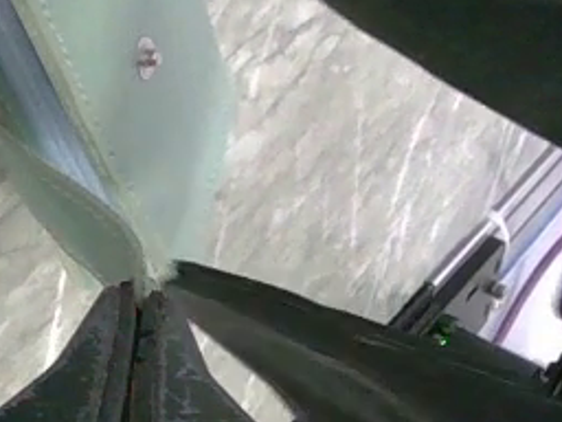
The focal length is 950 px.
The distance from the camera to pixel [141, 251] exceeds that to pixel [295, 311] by 0.044 metres.
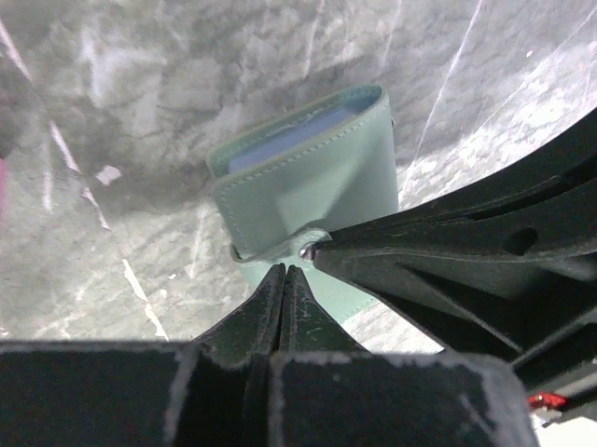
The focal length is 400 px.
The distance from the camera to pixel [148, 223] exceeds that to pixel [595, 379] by 0.045 metres.
